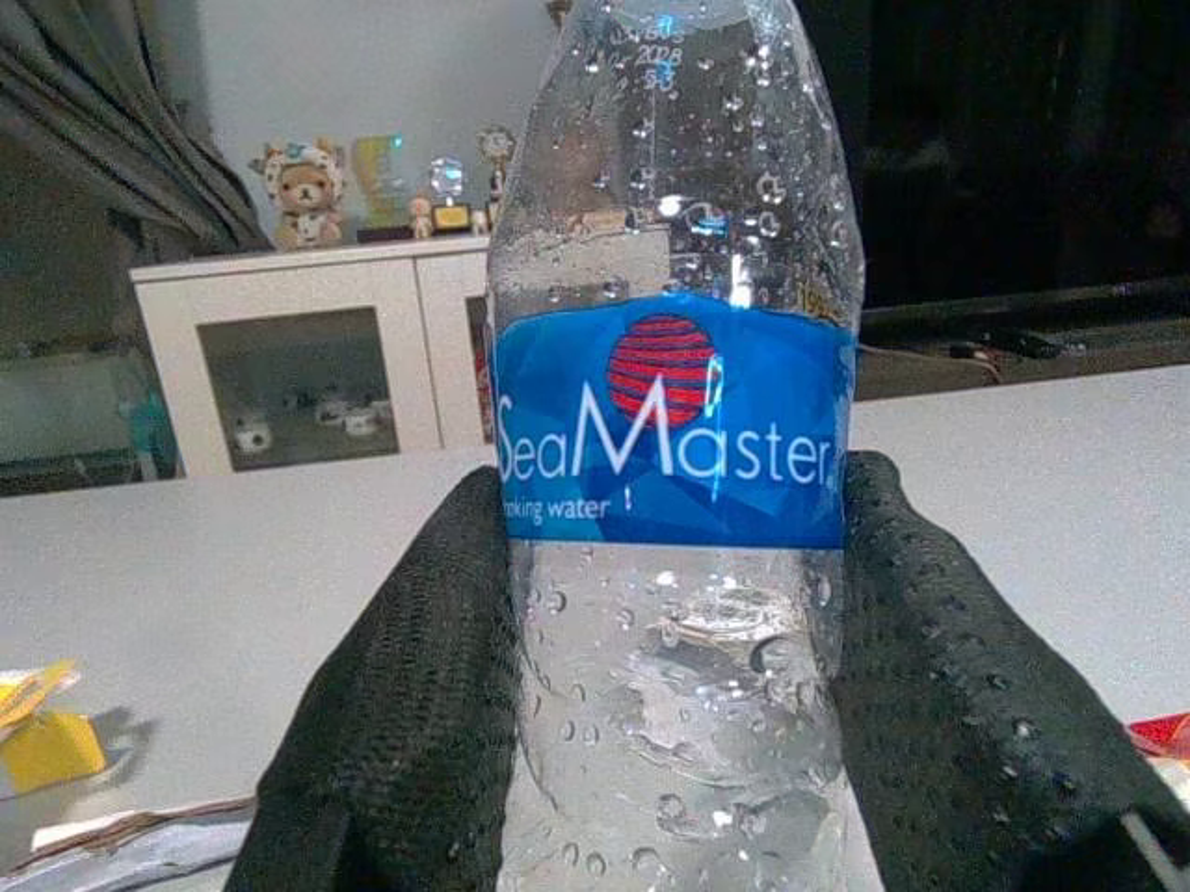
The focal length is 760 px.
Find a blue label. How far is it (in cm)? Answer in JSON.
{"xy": [675, 419], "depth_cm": 7.8}
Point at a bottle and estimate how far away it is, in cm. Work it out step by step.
Location: (675, 268)
Opposite edges: (497, 446), (845, 446)
Apparent size = 845 − 497 = 348 px
Real size ≈ 4.1 cm
Distance = focal length × real size ÷ apparent size = 760 × 4.1 ÷ 348 = 9.0 cm
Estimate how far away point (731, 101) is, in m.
0.086
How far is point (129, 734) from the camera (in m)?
0.347
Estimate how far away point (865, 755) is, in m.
0.081
